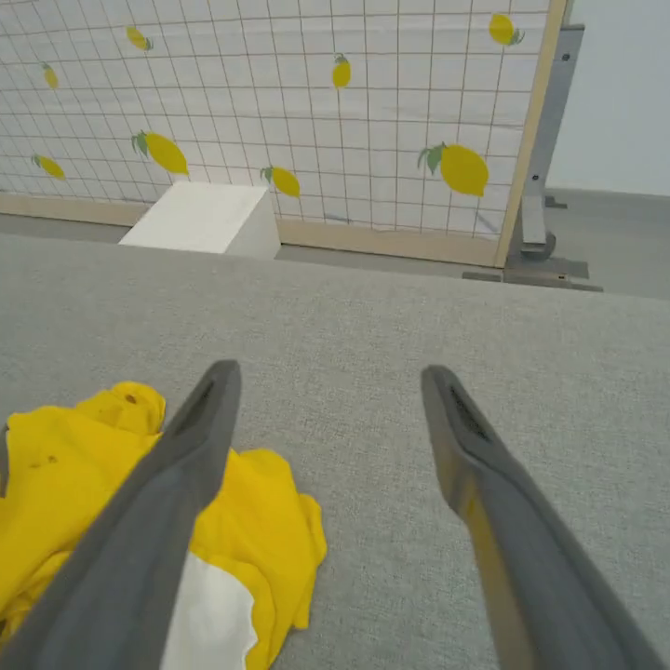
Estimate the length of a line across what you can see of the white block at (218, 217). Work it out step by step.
Actual size ~ 25.5 cm
Edges: (147, 211), (275, 223)
Apparent size = sqrt((275 - 147)**2 + (223 - 211)**2) = 129 px
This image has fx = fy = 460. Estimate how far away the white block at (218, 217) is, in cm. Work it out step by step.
Distance = focal length * actual size / apparent size = 460 * 25.5 / 129 = 90.9 cm
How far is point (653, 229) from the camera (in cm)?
91.4
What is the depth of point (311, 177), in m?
0.871
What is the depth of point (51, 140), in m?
0.989
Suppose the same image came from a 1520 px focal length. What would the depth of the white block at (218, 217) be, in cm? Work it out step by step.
Distance = focal length * actual size / apparent size = 1520 * 25.5 / 129 = 300.5 cm
